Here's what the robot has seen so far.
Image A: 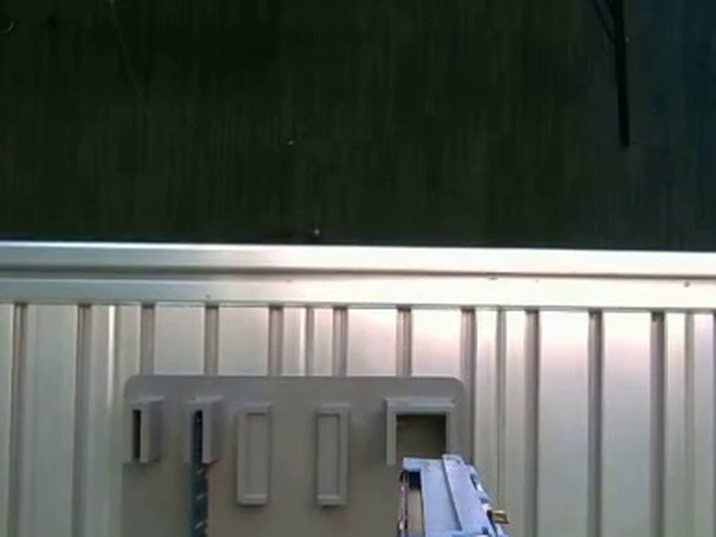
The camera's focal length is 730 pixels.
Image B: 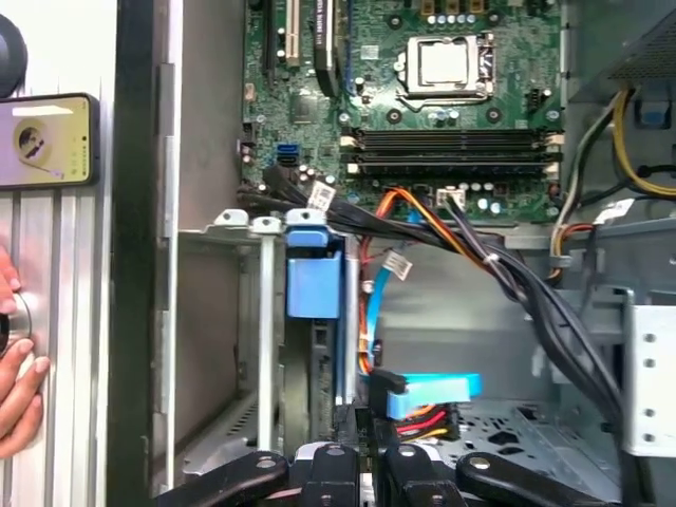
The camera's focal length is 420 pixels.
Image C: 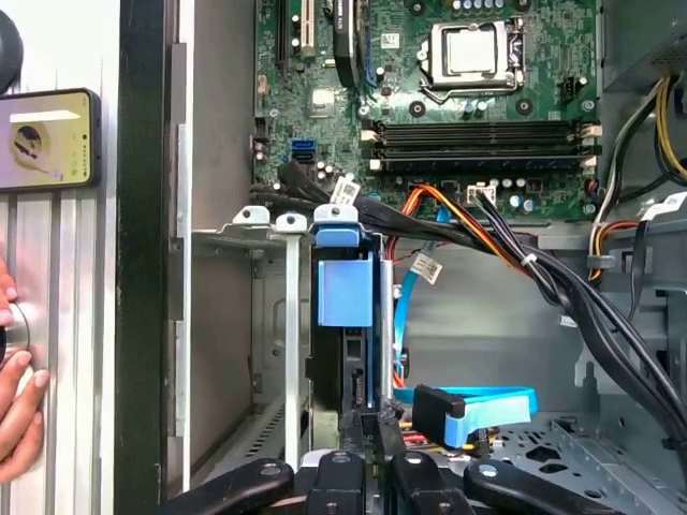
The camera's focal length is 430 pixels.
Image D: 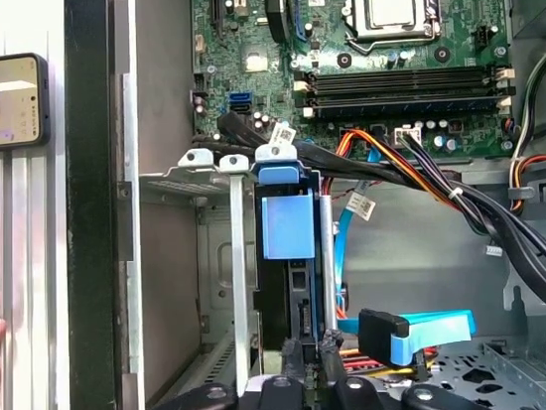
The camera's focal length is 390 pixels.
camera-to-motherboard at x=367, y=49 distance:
30 centimetres
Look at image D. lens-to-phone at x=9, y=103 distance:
34 centimetres
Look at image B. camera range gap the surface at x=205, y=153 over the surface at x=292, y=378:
7 centimetres
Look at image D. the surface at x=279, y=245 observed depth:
16 centimetres
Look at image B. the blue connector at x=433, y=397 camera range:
15 centimetres
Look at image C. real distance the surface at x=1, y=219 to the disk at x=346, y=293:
35 centimetres
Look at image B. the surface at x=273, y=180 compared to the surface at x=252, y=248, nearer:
the surface at x=273, y=180
